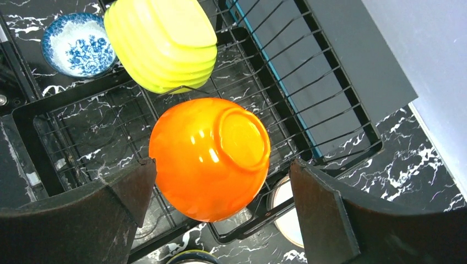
> Before grasping the lime bowl at (166, 44), does the gripper need to go left? True or false?
true
> The orange bowl at (209, 157), left or right of the fingertips, and how much? [m]
left by 0.01 metres
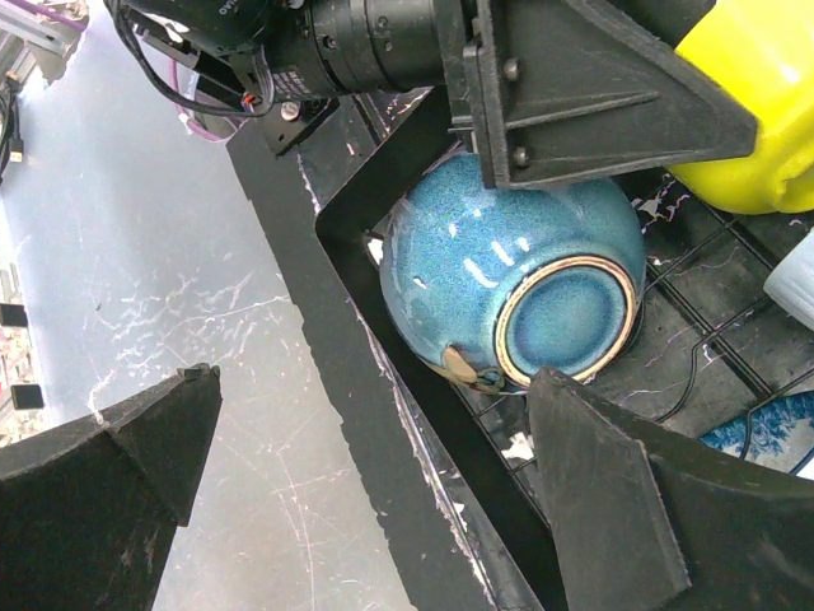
> Before grasping the teal bowl at (508, 281), does the gripper need to go left? True or false?
false
> The blue-white patterned bowl at (787, 428), left or right of the fingertips, and how much? [m]
right by 0.17 metres
